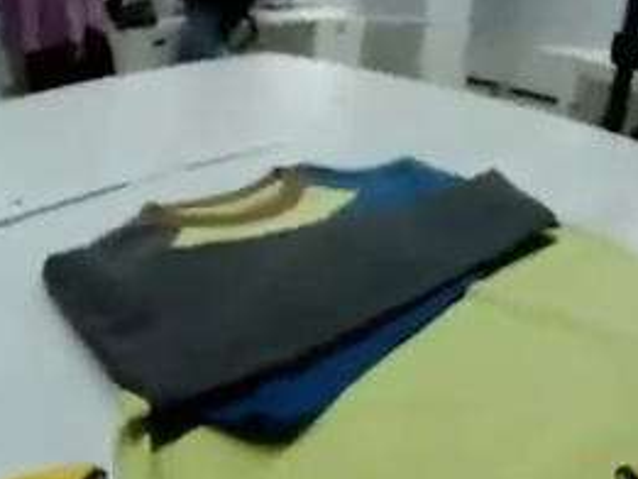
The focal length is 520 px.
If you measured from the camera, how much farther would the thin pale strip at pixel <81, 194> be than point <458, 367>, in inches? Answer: 7.3 inches
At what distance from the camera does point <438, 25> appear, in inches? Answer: 166.2 inches
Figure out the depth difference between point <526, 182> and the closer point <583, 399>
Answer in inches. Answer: 10.0 inches
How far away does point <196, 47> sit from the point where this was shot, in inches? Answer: 85.0 inches
